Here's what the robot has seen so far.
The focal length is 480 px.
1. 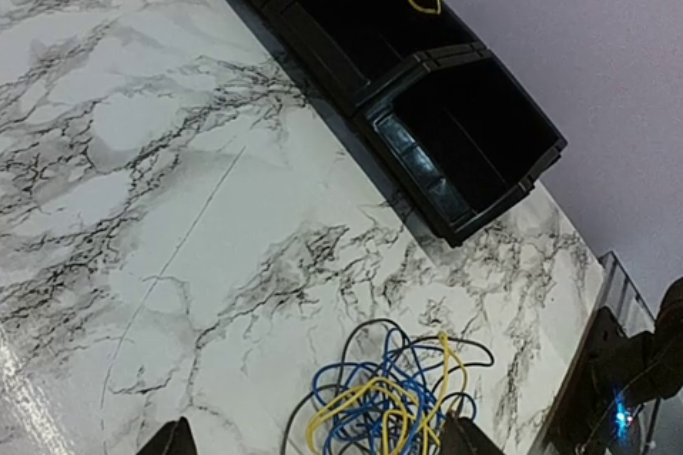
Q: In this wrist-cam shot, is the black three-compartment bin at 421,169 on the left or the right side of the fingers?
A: right
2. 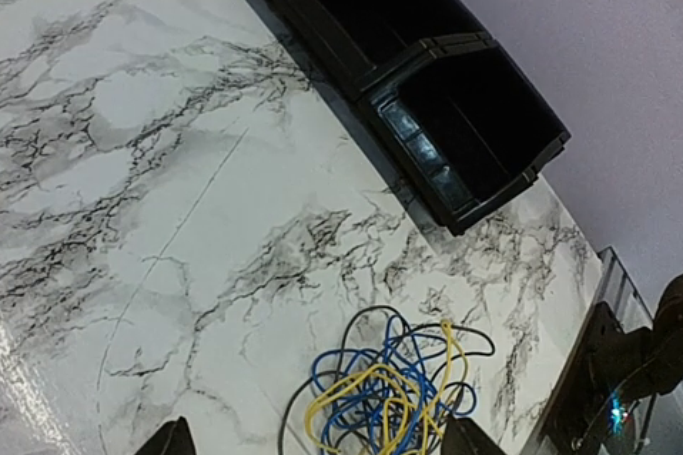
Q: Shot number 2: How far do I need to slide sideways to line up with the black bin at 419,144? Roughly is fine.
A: right 3 inches
